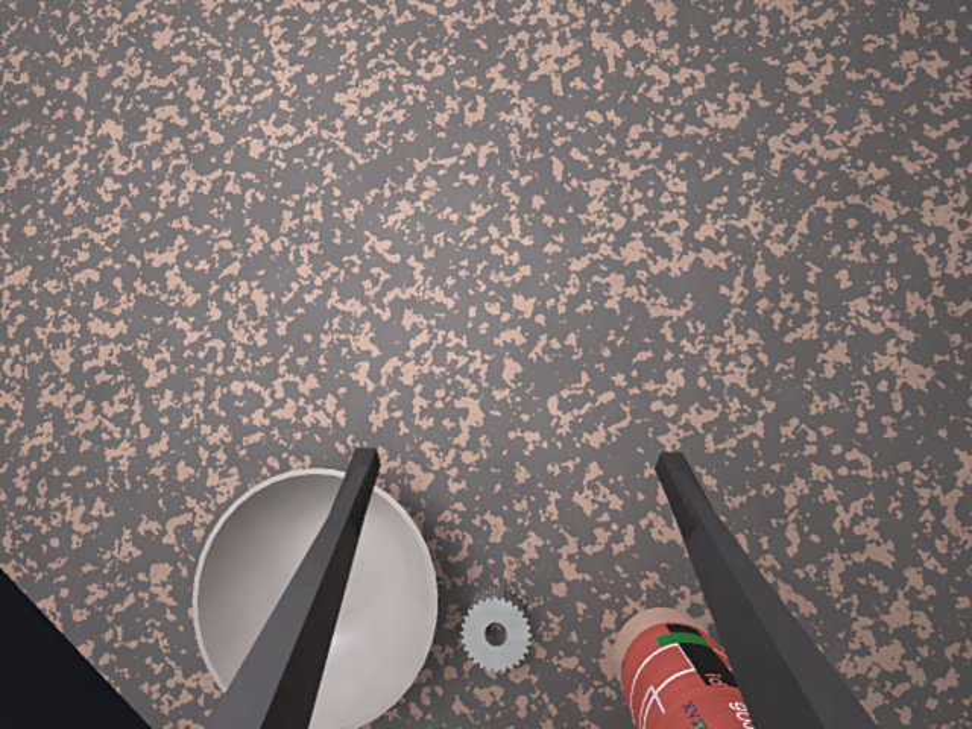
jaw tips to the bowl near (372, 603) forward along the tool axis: 1.4cm
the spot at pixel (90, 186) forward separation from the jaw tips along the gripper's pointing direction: 21.8cm
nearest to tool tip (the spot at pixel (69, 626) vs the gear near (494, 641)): the gear near (494, 641)
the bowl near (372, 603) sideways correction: left 8.4cm
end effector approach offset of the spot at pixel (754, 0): 27.5cm
